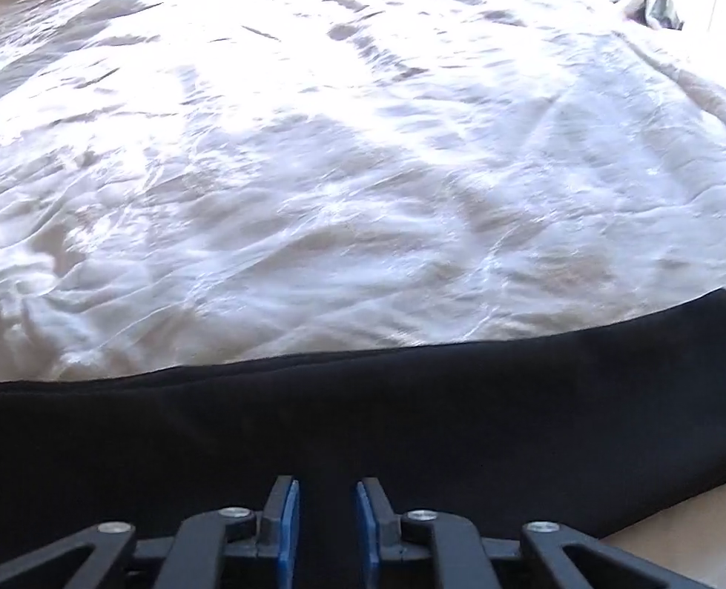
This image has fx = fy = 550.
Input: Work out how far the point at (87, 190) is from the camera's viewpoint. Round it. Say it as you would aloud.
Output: thirty-nine centimetres
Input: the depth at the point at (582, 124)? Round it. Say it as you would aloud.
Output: forty-two centimetres
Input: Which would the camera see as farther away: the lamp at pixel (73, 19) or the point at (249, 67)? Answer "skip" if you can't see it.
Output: skip
